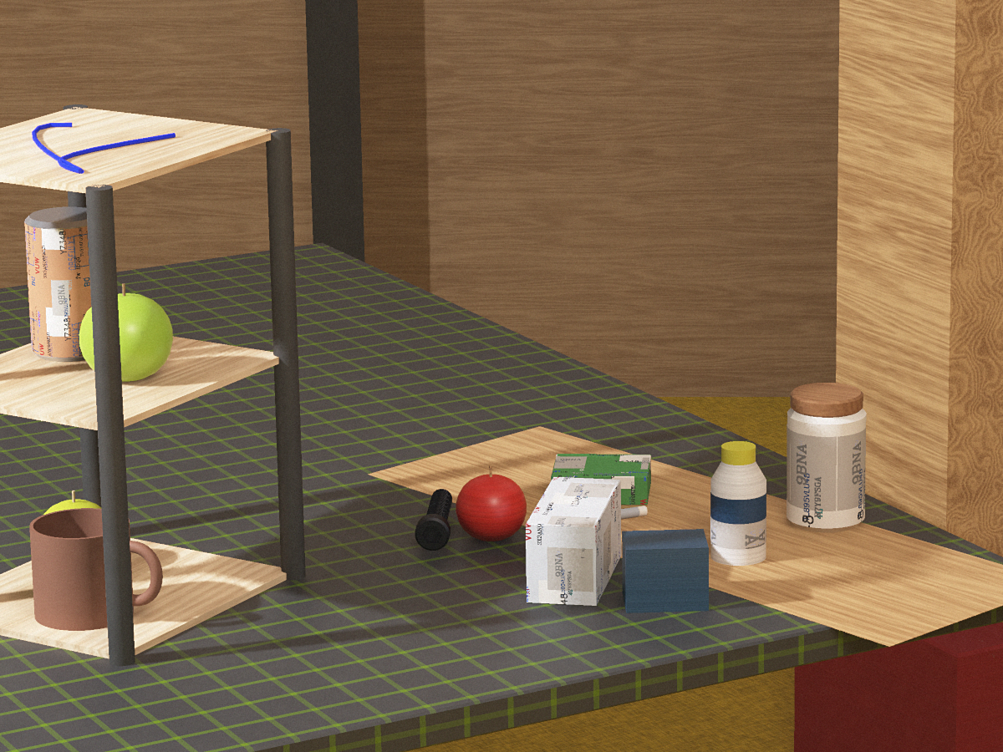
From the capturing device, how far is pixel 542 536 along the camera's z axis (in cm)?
298.1

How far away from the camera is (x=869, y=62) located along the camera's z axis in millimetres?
4410

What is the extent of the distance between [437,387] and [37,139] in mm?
806

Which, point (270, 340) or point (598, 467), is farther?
point (270, 340)

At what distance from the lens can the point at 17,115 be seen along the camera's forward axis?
639.4cm

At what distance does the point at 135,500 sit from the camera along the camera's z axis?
3295 mm

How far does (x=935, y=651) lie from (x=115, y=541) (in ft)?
5.872

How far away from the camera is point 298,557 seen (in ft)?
10.054

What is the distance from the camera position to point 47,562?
9.604 feet

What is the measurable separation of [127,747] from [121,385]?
30.0cm

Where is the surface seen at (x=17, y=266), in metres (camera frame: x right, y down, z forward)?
(-0.887, -0.200, 6.473)

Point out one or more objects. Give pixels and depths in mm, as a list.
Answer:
- can (58, 281): 2987 mm
- bolt (435, 522): 3129 mm

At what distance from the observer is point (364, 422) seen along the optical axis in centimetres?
352.6

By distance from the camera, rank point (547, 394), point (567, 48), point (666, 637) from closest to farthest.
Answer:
1. point (666, 637)
2. point (547, 394)
3. point (567, 48)

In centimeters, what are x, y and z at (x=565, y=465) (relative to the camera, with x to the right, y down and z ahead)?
(5.9, 8.3, 328.1)

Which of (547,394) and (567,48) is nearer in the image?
(547,394)

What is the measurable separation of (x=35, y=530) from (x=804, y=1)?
11.524ft

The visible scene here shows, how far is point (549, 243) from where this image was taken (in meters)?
6.403
